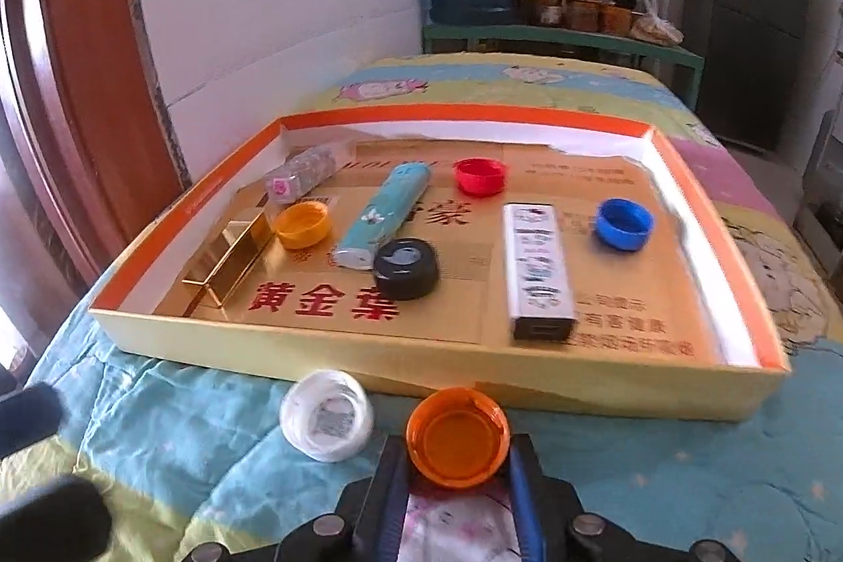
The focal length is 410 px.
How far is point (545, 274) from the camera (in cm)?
16.7
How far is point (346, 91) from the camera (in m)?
0.44
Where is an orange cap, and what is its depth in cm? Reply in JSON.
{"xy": [458, 438], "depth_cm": 12.2}
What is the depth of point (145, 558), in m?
0.10
